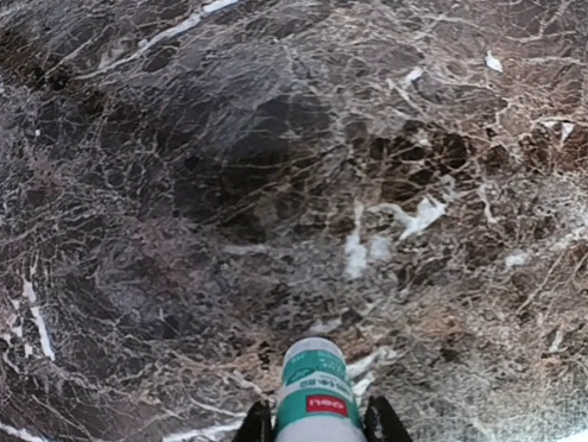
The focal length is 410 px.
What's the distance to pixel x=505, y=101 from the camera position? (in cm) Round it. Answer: In camera coordinates, pixel x=505, y=101 has a depth of 15cm.
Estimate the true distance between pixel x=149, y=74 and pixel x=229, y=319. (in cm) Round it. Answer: The 3D distance between pixel x=149, y=74 and pixel x=229, y=319 comes to 11cm.
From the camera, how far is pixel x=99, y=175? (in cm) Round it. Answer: From the viewpoint of this photo, pixel x=99, y=175 is 16cm away.
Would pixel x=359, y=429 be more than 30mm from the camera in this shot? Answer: Yep
